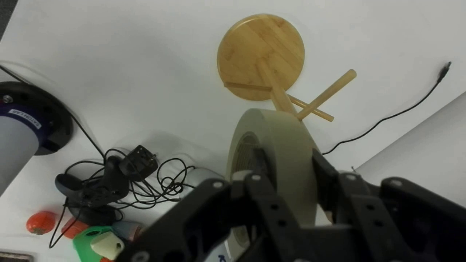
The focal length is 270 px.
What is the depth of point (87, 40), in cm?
45.1
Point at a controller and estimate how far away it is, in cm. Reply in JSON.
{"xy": [102, 185], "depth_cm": 57.6}
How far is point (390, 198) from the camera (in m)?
0.12
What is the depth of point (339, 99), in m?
0.57
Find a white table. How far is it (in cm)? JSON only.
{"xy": [160, 72], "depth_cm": 49.6}
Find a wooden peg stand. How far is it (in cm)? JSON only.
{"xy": [262, 43], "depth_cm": 47.4}
